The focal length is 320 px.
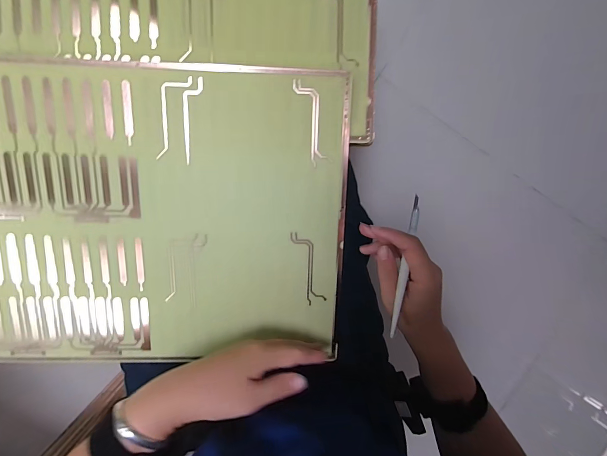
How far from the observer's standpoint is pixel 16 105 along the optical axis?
0.315m

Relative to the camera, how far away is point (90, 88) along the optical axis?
31.4cm

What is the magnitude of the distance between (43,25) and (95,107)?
0.098 metres

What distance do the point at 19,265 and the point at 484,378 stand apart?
1.690 m

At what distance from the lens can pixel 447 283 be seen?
1.480m

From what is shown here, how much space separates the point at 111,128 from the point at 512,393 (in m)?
1.637

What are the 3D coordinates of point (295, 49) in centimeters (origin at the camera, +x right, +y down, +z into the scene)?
(-0.8, -18.9, 33.5)

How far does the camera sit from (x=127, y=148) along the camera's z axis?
32.7cm

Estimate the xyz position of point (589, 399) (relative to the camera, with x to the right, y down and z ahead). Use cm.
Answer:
(98.4, 58.9, 108.4)

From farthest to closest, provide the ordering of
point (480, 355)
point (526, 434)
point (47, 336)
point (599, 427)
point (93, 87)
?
point (480, 355) → point (526, 434) → point (599, 427) → point (47, 336) → point (93, 87)

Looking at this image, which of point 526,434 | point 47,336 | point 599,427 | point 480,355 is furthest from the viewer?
point 480,355

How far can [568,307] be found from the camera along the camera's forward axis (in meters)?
1.221

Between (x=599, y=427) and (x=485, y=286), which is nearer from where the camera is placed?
(x=599, y=427)

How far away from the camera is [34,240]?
34.2cm

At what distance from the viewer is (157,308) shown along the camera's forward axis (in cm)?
36.8

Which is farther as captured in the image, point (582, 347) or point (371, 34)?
point (582, 347)

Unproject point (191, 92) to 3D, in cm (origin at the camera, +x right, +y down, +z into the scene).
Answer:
(-11.4, -13.7, 31.9)

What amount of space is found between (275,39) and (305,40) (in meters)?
0.032

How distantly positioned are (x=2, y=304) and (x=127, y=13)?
0.346 meters

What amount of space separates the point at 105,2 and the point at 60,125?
13.2 centimetres

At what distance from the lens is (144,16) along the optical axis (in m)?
0.321

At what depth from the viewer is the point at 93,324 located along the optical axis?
0.365 meters
